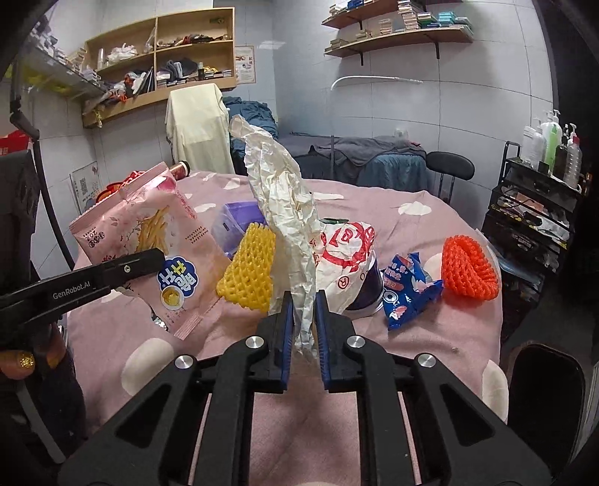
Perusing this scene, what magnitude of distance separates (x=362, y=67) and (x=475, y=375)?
2012mm

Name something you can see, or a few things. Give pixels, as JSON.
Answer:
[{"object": "dark round tub", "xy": [365, 292]}]

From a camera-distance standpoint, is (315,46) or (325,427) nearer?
(325,427)

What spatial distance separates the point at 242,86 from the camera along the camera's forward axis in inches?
97.13

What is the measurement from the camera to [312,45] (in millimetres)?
1750

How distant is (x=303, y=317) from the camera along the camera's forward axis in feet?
0.365

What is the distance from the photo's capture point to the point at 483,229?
0.586 metres

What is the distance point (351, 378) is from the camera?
6.6 cm

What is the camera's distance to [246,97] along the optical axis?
2562 millimetres

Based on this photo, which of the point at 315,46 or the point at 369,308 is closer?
the point at 369,308

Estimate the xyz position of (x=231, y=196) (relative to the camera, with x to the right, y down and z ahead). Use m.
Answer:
(-0.214, -0.134, 0.654)

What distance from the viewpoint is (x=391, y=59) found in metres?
1.169

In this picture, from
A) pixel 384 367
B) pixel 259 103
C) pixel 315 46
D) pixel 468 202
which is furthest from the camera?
pixel 259 103

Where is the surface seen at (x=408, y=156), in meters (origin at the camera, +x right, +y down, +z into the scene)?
(0.547, -0.445, 1.066)

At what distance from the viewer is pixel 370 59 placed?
1.314 meters

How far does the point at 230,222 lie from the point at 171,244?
0.160m

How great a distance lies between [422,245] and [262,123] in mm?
2168

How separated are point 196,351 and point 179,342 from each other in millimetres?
27
